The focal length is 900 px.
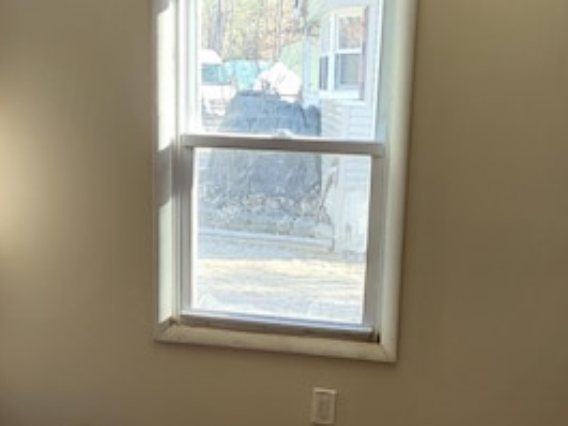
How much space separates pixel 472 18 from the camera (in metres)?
2.94

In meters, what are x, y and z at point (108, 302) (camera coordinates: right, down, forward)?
(-0.67, 0.34, 3.38)

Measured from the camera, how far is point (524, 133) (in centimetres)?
294

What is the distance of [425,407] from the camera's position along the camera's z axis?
3.13 metres

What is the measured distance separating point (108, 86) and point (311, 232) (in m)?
0.89

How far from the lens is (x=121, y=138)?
3281 mm

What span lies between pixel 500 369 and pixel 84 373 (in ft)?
5.17

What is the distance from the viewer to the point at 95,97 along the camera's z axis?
328cm

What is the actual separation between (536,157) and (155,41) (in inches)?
53.2

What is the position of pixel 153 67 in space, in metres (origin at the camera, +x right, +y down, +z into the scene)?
(-0.46, -0.50, 3.21)

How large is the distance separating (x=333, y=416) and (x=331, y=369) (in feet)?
0.59

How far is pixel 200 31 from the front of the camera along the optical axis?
3258mm

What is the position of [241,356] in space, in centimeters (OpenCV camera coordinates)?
(-16, 54, 330)

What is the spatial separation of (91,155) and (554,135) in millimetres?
1618

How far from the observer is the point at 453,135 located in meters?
3.00

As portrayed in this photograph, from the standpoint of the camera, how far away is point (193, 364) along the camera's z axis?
334cm

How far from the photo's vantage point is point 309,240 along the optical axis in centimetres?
324

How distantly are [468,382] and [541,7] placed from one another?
1.25 meters
